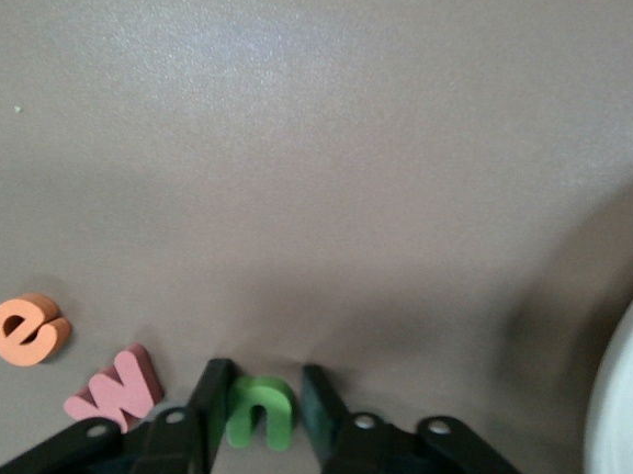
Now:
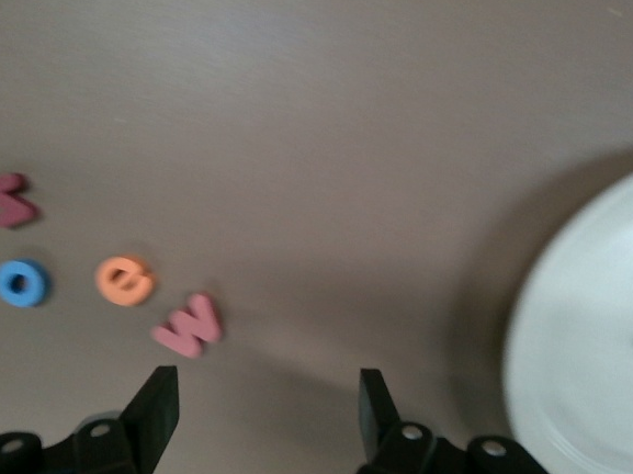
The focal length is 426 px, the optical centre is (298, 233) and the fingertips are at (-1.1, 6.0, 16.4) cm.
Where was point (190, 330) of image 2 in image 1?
[115, 401]
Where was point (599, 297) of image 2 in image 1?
out of view
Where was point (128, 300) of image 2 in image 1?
[29, 358]
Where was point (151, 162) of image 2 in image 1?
[61, 166]
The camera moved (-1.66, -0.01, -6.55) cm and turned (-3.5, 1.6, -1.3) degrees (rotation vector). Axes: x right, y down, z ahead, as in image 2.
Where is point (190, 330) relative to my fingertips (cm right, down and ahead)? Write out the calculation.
Same point in image 1: (115, 401)
Lens distortion: small
With the camera's turn undone = (115, 401) rotated by (3.5, -1.6, 1.3) degrees = (101, 369)
Disparity in x = 101 - 190 = -89 px
Pixels from centre = 101 - 298 = -197 px
Depth = (focal length · move right - pixels from centre · move ahead) / disparity = (426 · (-1.66) - (-197) · (-6.55)) / (-89) = (-707.16 - 1290.35) / (-89) = -1997.51 / (-89) = 22.4 cm
Right of the camera = (x - centre x) · depth / focal length = (190 - 298) · 22.4 / 426 = -5.7 cm
Down from the camera = (y - centre y) · depth / focal length = (330 - 233) · 22.4 / 426 = 5.1 cm
Offset = (right, down, depth) - fingertips = (-5.7, 5.1, 22.4) - (-1.1, 6.0, 16.4) = (-4.6, -0.9, 6.0) cm
Would closing now pinch that exact spot? no
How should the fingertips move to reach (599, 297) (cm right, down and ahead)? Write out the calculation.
Same point in image 1: out of view, so can't triangulate
Depth by eye ≈ 20.7 cm
Right of the camera ≈ 14.8 cm
Down from the camera ≈ 3.2 cm
Offset = (right, down, depth) - fingertips = (14.8, 3.2, 20.7) - (-1.1, 6.0, 16.4) = (15.9, -2.8, 4.3) cm
Would closing now pinch that exact spot? no
